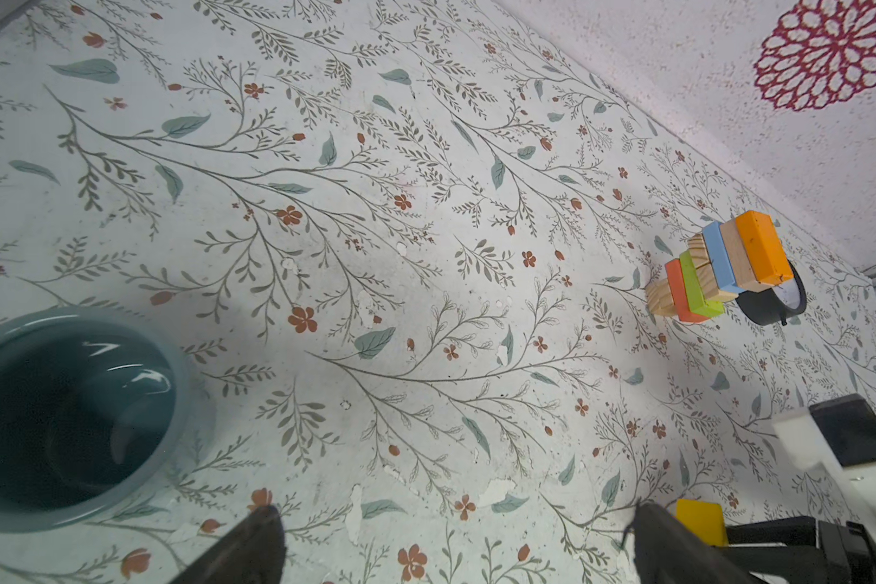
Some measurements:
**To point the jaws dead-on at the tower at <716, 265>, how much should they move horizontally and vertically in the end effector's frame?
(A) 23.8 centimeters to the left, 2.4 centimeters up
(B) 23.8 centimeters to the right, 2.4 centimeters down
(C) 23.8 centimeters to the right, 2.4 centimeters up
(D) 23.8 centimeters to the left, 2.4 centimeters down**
B

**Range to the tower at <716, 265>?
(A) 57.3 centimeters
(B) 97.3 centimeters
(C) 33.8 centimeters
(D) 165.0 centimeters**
C

